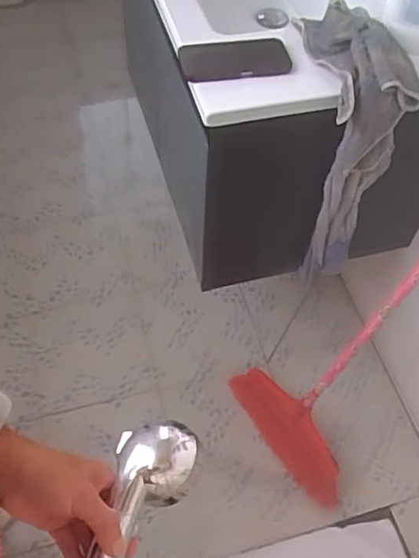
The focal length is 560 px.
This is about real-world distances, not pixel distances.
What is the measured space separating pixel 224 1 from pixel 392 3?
0.737 metres

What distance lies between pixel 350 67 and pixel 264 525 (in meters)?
1.013

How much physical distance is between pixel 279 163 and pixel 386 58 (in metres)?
0.218

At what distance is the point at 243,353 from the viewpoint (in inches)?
60.02

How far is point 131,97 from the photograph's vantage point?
8.061 ft

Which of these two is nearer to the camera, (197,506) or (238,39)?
(238,39)

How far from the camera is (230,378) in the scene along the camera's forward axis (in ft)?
4.868

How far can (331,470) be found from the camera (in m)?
1.287

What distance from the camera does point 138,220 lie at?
185.0 centimetres

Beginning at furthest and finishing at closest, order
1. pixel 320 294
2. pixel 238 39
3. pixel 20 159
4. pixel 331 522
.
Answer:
pixel 20 159 → pixel 320 294 → pixel 331 522 → pixel 238 39

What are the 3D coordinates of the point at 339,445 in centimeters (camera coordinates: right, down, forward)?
(32.6, 41.8, 139.5)

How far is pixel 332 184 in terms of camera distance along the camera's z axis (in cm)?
97.9

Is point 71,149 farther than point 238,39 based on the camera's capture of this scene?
Yes

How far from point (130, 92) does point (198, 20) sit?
143.7 centimetres

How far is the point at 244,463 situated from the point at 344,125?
2.871 ft

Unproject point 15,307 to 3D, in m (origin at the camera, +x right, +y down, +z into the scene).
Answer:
(-0.551, 0.081, 1.587)

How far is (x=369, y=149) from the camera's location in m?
0.886

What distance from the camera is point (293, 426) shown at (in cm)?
132.2

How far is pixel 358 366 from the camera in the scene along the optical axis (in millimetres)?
1499

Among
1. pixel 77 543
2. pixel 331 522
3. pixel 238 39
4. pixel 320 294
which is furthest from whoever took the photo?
pixel 320 294

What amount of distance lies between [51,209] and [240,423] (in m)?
0.926

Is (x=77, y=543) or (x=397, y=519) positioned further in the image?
(x=397, y=519)

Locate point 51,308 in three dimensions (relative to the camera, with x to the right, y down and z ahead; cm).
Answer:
(-45.1, 8.6, 159.1)
